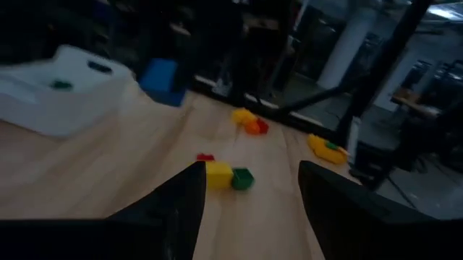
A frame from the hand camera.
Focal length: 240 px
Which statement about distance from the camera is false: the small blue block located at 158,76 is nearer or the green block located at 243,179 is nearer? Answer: the green block is nearer
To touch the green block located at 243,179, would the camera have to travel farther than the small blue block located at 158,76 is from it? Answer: yes
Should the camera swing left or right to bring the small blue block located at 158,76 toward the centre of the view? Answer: left
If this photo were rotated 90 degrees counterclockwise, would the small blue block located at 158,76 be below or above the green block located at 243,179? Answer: below
